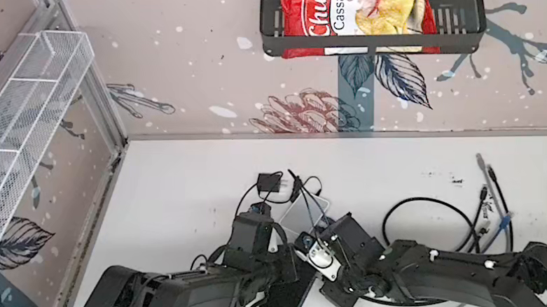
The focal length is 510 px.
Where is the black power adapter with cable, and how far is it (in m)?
(265, 182), 1.132 m
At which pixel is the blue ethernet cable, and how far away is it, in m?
(506, 221), 1.067 m
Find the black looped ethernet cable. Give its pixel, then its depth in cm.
(426, 199), 111.8 cm
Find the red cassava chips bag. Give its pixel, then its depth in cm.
(333, 5), 91.3 cm
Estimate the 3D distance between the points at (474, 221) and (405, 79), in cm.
36.8
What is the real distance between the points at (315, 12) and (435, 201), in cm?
47.4
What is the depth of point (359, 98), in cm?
122.9
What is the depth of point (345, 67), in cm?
116.6
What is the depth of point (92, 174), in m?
1.197
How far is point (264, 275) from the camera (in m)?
0.831
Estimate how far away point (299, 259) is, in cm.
89.6
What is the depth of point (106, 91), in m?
1.186
